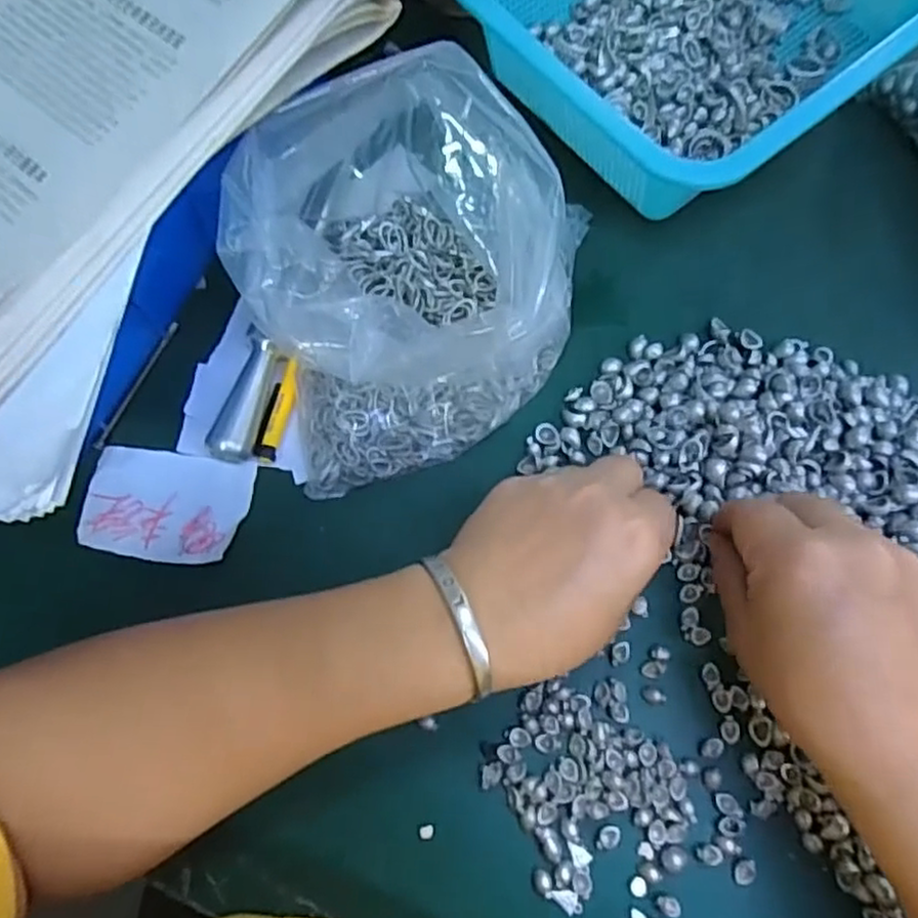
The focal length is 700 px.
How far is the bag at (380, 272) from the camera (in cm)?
31.9
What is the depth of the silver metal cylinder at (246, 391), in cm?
34.5
